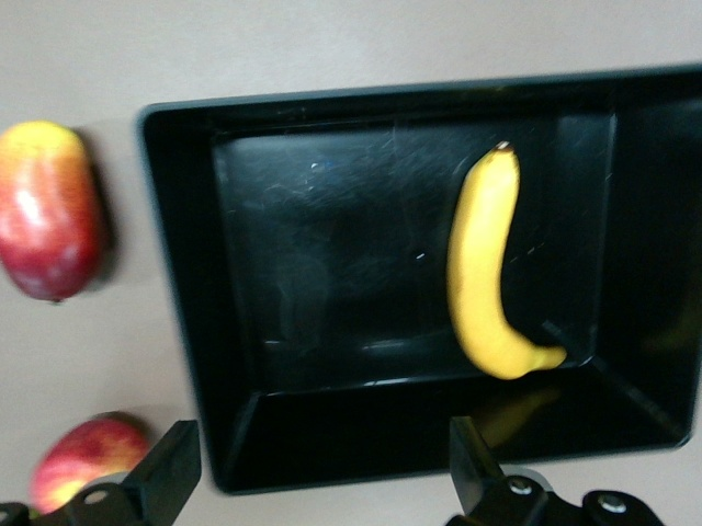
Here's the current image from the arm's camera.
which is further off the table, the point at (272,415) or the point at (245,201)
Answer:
the point at (272,415)
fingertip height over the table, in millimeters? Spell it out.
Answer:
one hundred eighty-seven millimetres
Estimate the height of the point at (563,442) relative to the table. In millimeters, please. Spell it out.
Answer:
eighty-nine millimetres
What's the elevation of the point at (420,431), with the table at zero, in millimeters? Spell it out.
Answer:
sixty-three millimetres
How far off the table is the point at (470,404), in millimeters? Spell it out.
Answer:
thirty-eight millimetres
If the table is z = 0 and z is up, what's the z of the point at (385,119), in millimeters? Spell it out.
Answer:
zero millimetres
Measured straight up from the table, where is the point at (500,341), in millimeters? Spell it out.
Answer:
thirty-seven millimetres
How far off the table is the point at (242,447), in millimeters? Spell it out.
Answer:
sixty-four millimetres
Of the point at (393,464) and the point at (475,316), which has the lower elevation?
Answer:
the point at (475,316)
